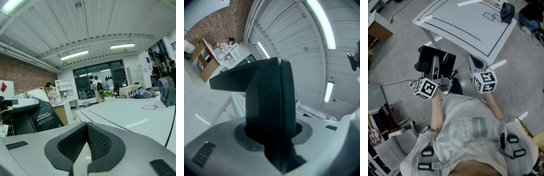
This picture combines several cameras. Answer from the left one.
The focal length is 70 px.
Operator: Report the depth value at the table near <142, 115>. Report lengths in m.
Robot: 0.311 m.
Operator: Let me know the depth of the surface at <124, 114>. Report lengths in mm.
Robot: 403 mm.
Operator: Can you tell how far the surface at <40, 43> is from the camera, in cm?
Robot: 183.6 cm.
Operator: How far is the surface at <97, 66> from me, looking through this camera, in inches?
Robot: 181.5 in.
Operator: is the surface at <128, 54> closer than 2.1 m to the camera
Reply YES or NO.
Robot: NO.
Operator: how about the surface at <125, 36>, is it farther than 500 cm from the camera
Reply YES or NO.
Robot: NO.
